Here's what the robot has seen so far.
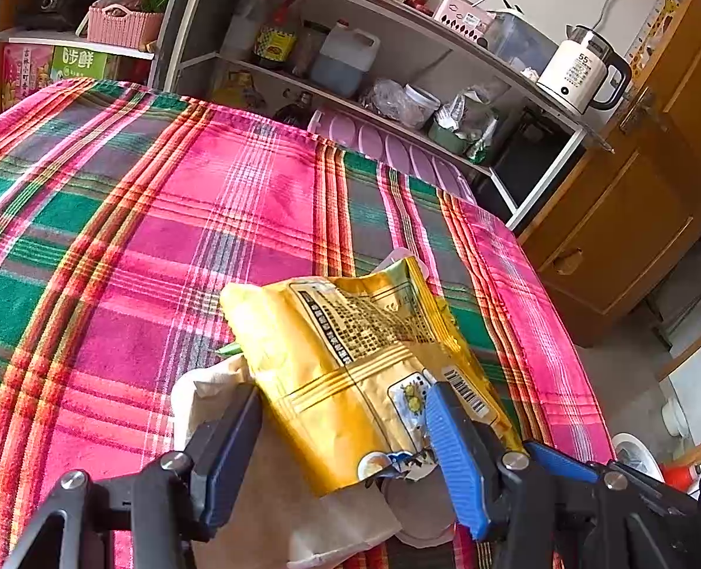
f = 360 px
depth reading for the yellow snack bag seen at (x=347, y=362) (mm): 117
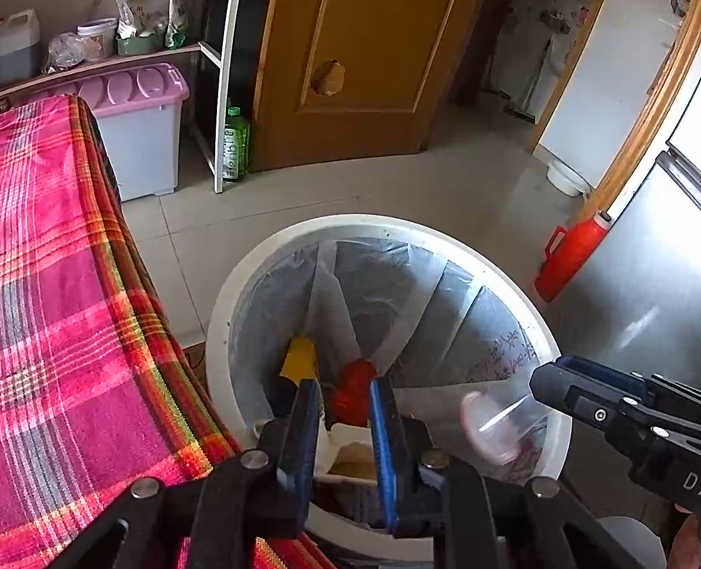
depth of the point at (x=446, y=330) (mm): 317
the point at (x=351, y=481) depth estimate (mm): 141
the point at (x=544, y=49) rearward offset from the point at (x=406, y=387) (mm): 2140
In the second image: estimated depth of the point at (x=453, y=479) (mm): 69
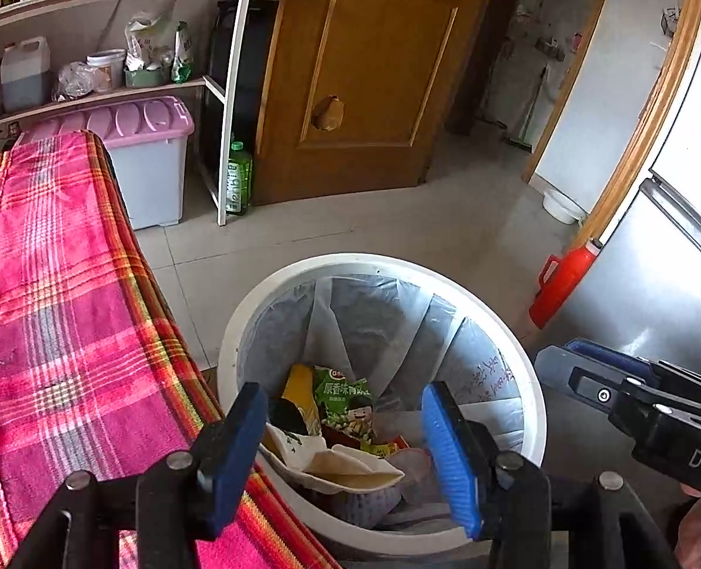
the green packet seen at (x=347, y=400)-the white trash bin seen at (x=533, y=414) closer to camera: white trash bin
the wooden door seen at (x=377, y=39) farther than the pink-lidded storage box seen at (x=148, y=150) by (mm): 175
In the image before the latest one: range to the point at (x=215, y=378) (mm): 160
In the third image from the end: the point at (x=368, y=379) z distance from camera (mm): 116
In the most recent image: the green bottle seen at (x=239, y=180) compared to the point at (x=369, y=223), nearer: green bottle seen at (x=239, y=180)
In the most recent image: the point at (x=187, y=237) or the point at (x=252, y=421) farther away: point at (x=187, y=237)
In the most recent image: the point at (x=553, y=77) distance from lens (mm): 2620
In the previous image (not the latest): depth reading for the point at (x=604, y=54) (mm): 1390
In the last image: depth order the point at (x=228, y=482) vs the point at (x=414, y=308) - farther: point at (x=414, y=308)
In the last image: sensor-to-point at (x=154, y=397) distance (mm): 138
